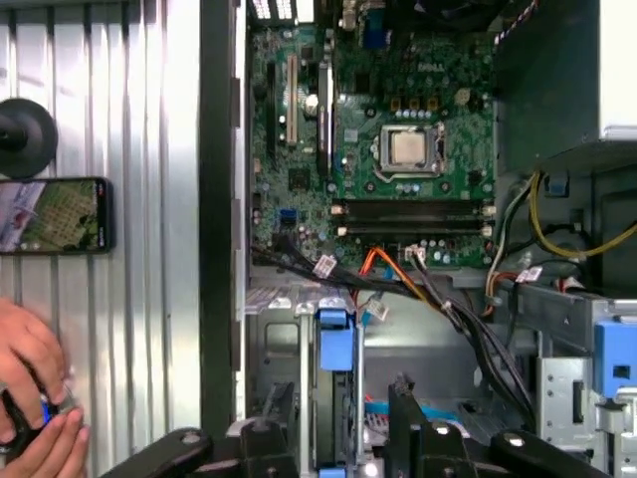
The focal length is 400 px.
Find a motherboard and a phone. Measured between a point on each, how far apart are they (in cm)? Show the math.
Motherboard: pixel (372, 153), depth ~ 39.6 cm
Phone: pixel (54, 216), depth ~ 40.3 cm
Difference across the image ~ 33.4 cm
Depth difference = 40.3 - 39.6 = 0.7 cm
Total distance = sqrt(difference across the image**2 + depth difference**2) = sqrt(33.4**2 + 0.7**2) = 33.4 cm
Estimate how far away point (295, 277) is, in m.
0.41
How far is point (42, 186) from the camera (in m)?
0.40
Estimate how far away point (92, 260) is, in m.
0.41
